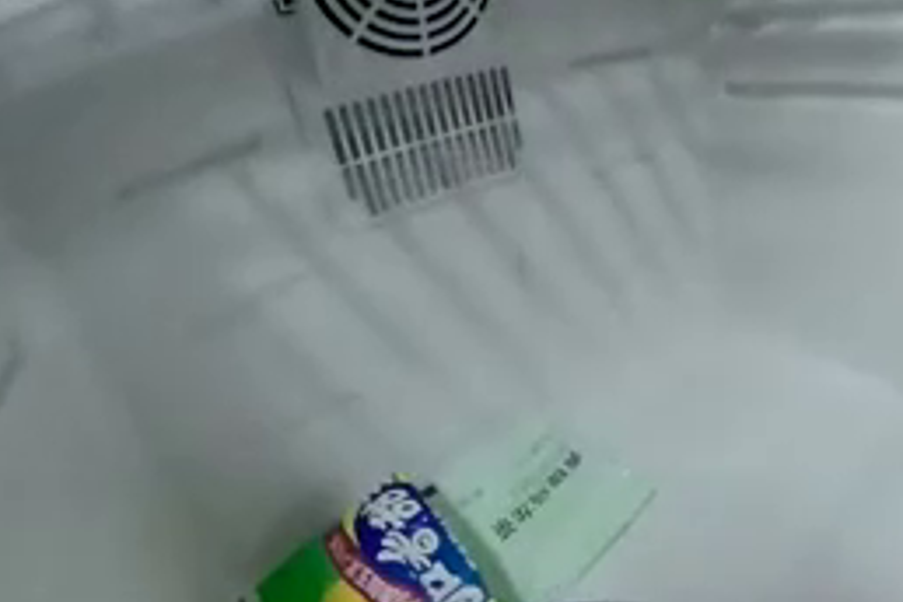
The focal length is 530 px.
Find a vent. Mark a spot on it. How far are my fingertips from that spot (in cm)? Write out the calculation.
Where the fingertips would meet: at (559, 593), depth ≈ 11.0 cm
Vent: at (425, 138), depth ≈ 19.5 cm
Forward = object depth − fingertip depth = 19.5 − 11.0 = 8.5 cm
Right of the fingertips ≈ -4.6 cm
Down from the fingertips ≈ -13.6 cm
Distance = √(forward² + right² + down²) = √(8.5² + (-4.6)² + (-13.6)²) = 16.7 cm
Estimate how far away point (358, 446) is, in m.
0.23
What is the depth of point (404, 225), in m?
0.20
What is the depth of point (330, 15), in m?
0.16
